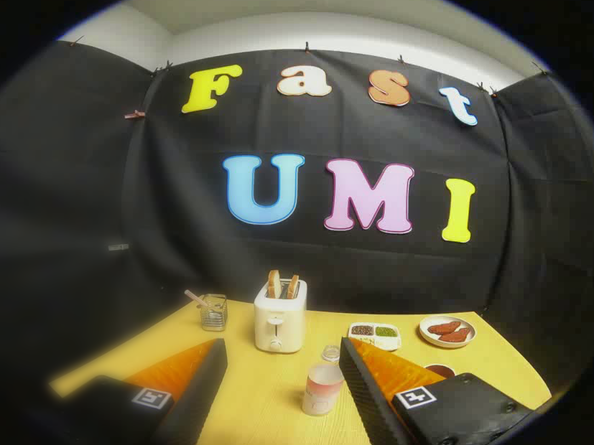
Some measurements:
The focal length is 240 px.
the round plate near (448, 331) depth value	21.3 in
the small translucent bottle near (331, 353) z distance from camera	11.1 in
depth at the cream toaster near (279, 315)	19.2 in
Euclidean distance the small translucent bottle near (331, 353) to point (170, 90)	54.1 in
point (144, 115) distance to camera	34.9 in
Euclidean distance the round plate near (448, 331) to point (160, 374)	30.1 in
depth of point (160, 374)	3.0 in
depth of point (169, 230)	34.5 in
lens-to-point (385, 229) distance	33.1 in
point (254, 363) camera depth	17.6 in
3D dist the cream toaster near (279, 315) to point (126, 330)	32.6 in
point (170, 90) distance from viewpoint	35.4 in
